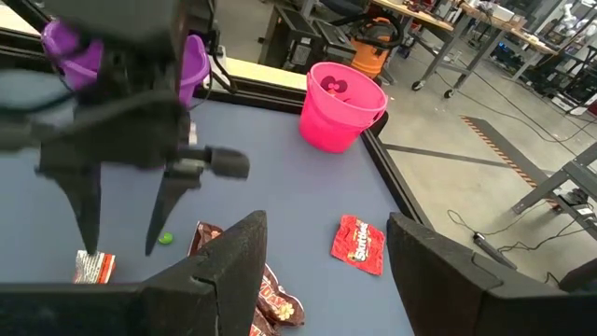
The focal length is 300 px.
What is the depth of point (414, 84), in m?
3.536
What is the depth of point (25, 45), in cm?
45.3
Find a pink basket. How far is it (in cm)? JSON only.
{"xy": [345, 104], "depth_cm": 47.7}
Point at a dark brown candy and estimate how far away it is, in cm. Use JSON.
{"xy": [278, 304], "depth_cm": 30.9}
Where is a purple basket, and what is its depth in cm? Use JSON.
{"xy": [54, 33], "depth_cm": 30.9}
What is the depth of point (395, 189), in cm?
54.3
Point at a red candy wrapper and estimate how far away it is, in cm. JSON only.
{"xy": [357, 247], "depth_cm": 41.8}
